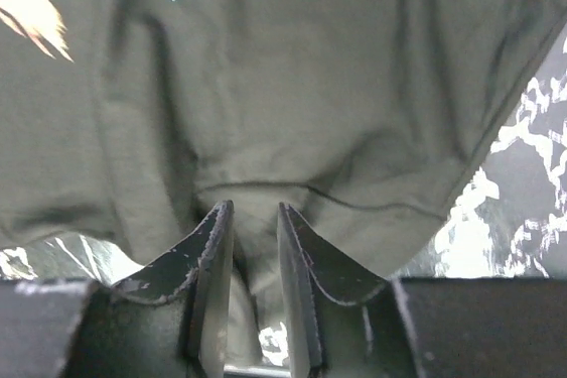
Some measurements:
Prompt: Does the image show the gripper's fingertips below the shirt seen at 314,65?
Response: Yes.

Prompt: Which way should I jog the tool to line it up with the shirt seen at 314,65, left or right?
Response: Right, no doubt.

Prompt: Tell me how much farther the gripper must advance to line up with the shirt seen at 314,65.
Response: Close to 82mm.

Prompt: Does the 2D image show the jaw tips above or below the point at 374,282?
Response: The jaw tips appear above the point at 374,282 in the 2D image.

